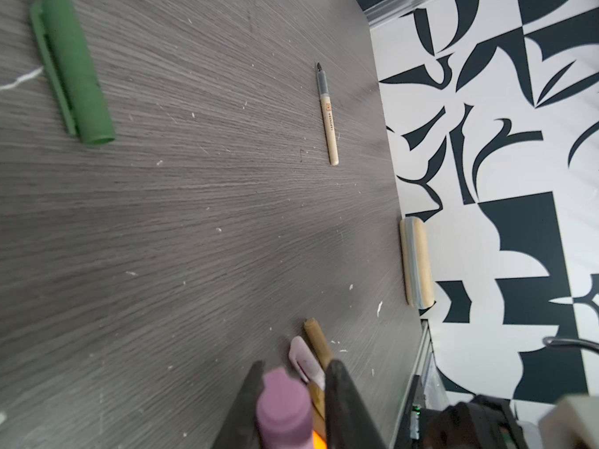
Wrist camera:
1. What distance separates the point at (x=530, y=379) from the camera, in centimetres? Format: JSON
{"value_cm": 67.6}
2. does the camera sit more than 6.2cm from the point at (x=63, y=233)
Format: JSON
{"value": true}
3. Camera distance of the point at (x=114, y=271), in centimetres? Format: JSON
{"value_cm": 13.5}
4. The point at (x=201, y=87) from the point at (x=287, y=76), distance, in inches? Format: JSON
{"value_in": 5.3}
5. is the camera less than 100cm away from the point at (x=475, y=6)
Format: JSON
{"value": true}
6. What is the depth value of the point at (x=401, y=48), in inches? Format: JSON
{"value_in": 28.3}
